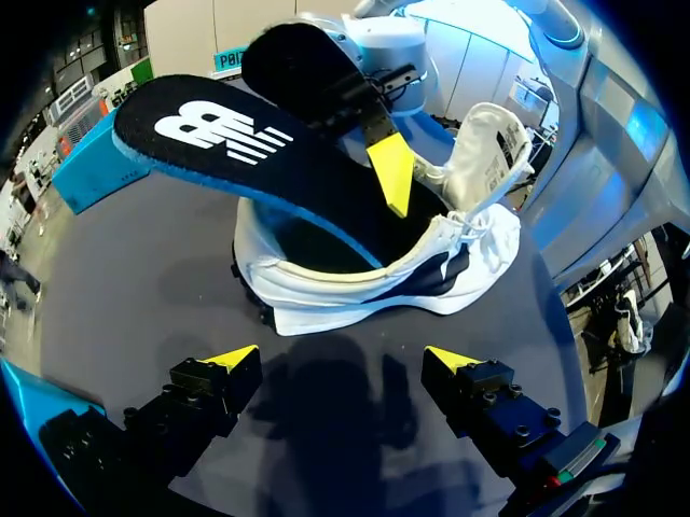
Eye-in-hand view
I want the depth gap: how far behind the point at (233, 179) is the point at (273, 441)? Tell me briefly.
I'd say 79 millimetres.
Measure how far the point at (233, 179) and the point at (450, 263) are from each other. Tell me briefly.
They're about 147 millimetres apart.
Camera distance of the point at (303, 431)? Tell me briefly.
It's 148 millimetres away.
